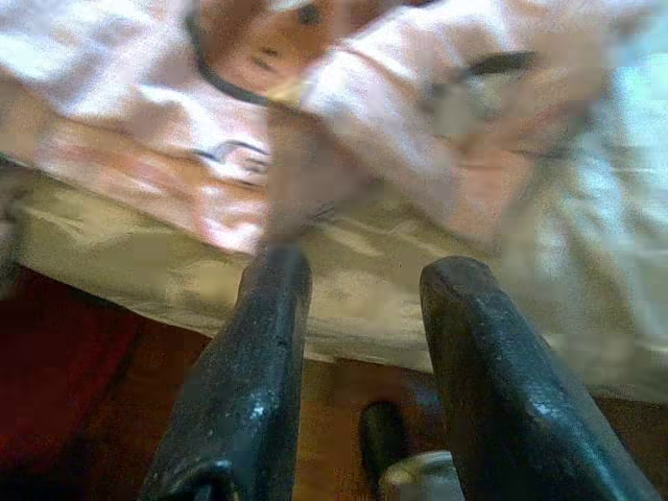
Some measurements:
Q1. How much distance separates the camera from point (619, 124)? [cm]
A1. That's 29.1 centimeters.

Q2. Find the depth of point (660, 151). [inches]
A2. I'd estimate 11.2 inches.

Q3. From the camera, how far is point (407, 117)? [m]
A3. Somewhere near 0.220 meters.

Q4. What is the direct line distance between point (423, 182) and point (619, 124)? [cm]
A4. Looks like 16.5 centimeters.

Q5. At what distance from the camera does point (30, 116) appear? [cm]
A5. Its depth is about 27.4 centimeters.

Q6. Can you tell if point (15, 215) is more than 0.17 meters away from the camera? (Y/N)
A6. Y

